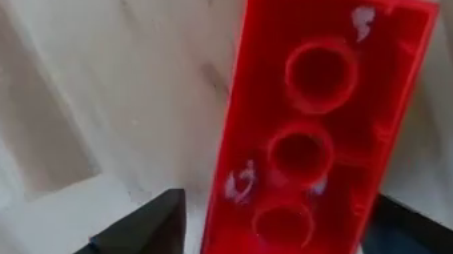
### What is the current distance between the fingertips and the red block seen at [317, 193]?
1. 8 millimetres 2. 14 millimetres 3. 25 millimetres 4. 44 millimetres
3

